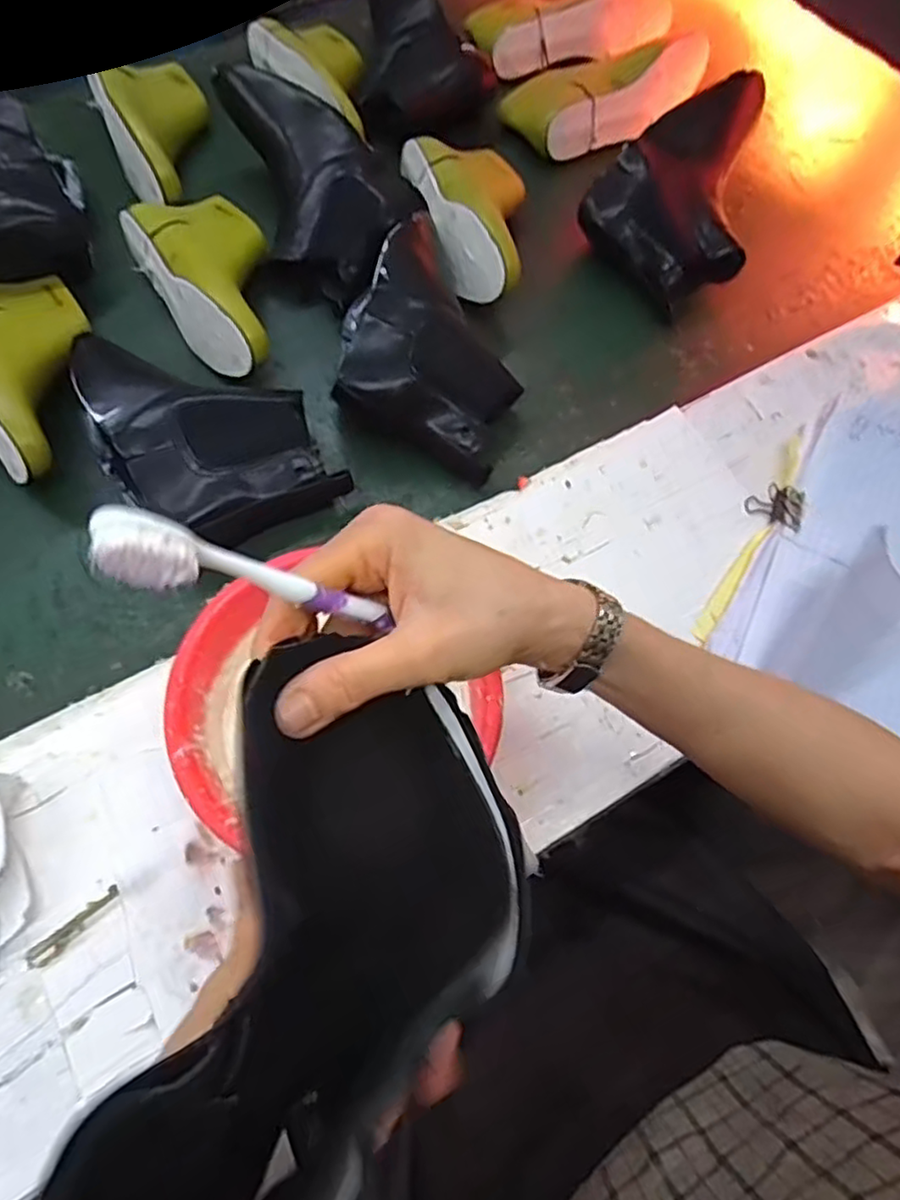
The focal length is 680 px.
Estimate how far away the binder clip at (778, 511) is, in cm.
54.1
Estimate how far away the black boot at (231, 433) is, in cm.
56.2
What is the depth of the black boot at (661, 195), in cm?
67.4
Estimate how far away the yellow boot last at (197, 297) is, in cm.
62.3
